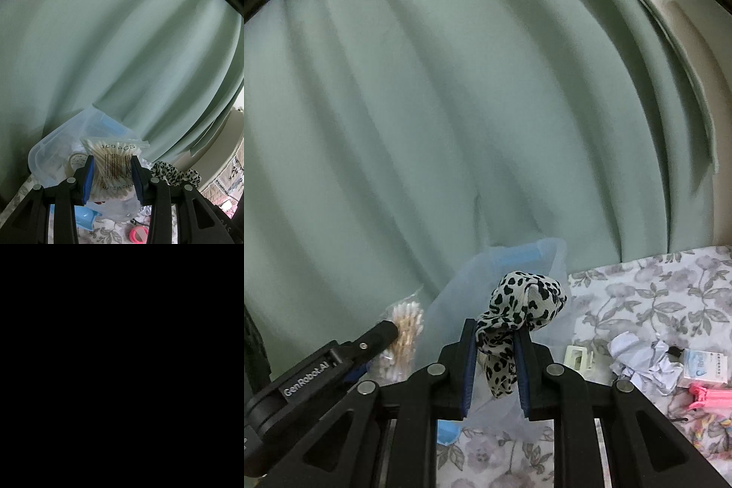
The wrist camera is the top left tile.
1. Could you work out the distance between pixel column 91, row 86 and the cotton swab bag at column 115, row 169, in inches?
Roughly 12.8 inches
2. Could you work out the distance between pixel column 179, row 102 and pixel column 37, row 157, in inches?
Roughly 19.3 inches
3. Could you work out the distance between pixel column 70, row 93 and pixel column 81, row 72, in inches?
Roughly 3.1 inches
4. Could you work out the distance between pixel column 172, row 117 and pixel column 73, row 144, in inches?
Roughly 15.8 inches
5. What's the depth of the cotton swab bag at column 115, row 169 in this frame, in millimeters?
Roughly 103 millimeters
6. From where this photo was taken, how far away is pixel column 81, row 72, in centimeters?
Roughly 32.4 centimeters
